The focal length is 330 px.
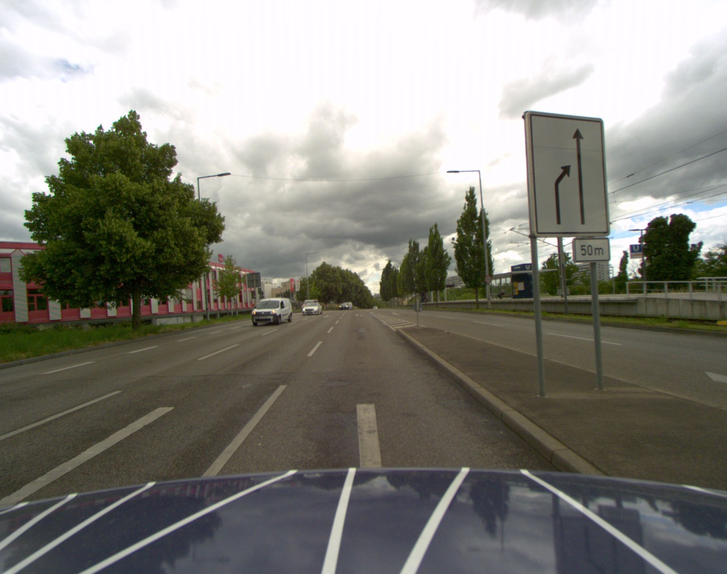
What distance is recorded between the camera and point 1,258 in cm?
2776

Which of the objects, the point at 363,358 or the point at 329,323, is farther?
the point at 329,323

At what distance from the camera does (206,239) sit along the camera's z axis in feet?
69.5

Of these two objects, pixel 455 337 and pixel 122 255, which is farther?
pixel 122 255

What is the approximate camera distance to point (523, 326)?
15365 millimetres

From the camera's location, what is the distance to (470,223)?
2897cm

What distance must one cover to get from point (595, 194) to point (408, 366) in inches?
185

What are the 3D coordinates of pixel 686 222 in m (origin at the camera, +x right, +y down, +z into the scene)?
(39.77, -7.89, 42.94)

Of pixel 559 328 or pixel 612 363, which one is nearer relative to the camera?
pixel 612 363

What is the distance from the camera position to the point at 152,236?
17.4 metres

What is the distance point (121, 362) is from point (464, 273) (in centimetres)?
2510

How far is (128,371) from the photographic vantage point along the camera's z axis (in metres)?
8.19

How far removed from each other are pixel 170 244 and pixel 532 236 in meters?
17.2

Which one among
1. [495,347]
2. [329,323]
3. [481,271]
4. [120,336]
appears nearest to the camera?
[495,347]

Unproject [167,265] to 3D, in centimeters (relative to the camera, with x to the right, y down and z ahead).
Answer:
(-1049, -111, 1762)

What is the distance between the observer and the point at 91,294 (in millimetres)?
15358

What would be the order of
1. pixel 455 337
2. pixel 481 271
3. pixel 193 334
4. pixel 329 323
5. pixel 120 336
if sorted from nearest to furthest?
pixel 455 337 < pixel 120 336 < pixel 193 334 < pixel 329 323 < pixel 481 271

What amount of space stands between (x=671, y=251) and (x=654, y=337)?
44.7 m

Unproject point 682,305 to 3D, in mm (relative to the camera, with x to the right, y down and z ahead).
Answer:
(16251, 1007, 17596)

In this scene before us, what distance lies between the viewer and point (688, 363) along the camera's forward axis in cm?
711

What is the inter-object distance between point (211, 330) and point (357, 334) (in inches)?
417

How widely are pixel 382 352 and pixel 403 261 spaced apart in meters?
47.9

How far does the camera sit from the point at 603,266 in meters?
4.60
